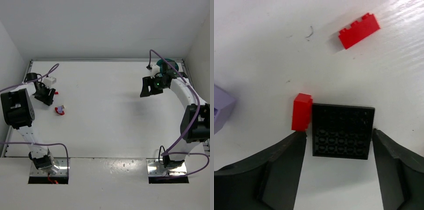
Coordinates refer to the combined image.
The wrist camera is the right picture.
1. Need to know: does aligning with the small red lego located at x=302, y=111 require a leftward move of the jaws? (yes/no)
Yes
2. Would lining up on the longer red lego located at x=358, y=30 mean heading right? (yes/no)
Yes
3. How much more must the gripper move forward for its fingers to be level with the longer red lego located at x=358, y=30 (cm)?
~2.2 cm
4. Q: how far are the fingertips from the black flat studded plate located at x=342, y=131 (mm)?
~5 mm
